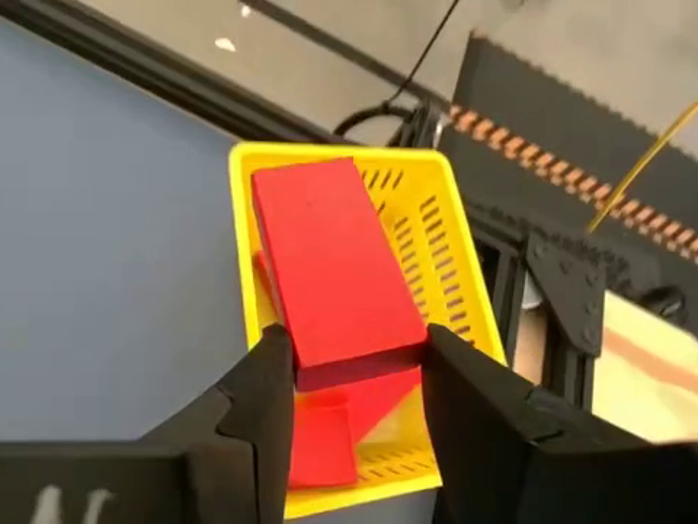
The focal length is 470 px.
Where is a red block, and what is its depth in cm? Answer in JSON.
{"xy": [351, 315], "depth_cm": 10.5}
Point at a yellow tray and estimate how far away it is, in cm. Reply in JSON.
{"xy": [409, 176], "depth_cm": 24.8}
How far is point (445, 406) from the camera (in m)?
0.09
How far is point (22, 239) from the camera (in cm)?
22.3
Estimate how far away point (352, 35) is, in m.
1.40
